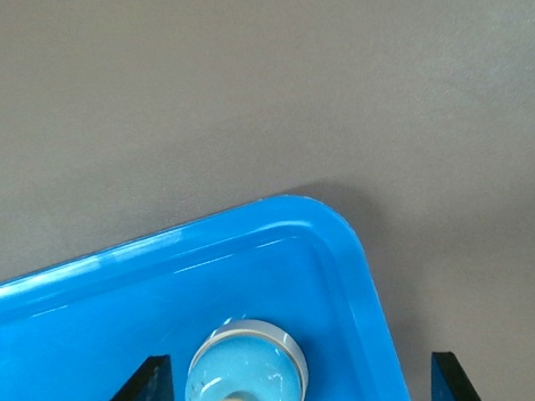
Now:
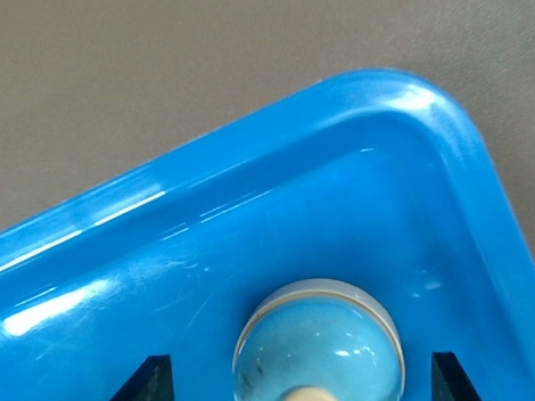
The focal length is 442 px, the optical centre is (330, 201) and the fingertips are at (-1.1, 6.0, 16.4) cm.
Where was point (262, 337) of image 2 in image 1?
[208, 360]
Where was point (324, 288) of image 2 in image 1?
[255, 329]
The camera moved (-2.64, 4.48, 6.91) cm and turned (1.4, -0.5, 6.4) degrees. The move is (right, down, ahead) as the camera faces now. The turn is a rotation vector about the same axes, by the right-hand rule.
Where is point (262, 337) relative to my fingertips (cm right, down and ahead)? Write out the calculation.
Same point in image 1: (208, 360)
Lens distortion: small
Without the rotation = (208, 360) rotated by (-1.4, 0.5, -6.4) degrees = (230, 384)
Disparity in y = 384 − 337 = 47 px
Pixels from centre = 384 − 201 = 183 px
Depth = (focal length × move down − pixels from centre × move ahead) ÷ disparity = (442 × 4.48 − 183 × 6.91) ÷ 47 = (1980.16 − 1264.53) ÷ 47 = 715.63 ÷ 47 = 15.2 cm
Right of the camera = (x − centre x) × depth ÷ focal length = (262 − 330) × 15.2 ÷ 442 = -2.3 cm
Down from the camera = (y − centre y) × depth ÷ focal length = (337 − 201) × 15.2 ÷ 442 = 4.7 cm
From the fingertips = (right, down, depth) − fingertips = (-2.3, 4.7, 15.2) − (-1.1, 6.0, 16.4) = (-1.2, -1.3, -1.2) cm
If I closed now, would that point be between the fingertips? maybe
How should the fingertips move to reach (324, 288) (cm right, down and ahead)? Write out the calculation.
Same point in image 1: (255, 329)
Lens distortion: small
Without the rotation = (255, 329) rotated by (-1.4, 0.5, -6.4) degrees = (274, 348)
Disparity in y = 348 − 288 = 60 px
Pixels from centre = 348 − 201 = 147 px
Depth = (focal length × move down − pixels from centre × move ahead) ÷ disparity = (442 × 4.48 − 147 × 6.91) ÷ 60 = (1980.16 − 1015.77) ÷ 60 = 964.39 ÷ 60 = 16.1 cm
Right of the camera = (x − centre x) × depth ÷ focal length = (324 − 330) × 16.1 ÷ 442 = -0.2 cm
Down from the camera = (y − centre y) × depth ÷ focal length = (288 − 201) × 16.1 ÷ 442 = 3.2 cm
From the fingertips = (right, down, depth) − fingertips = (-0.2, 3.2, 16.1) − (-1.1, 6.0, 16.4) = (0.9, -2.8, -0.3) cm
If I closed now, would that point be between the fingertips? no
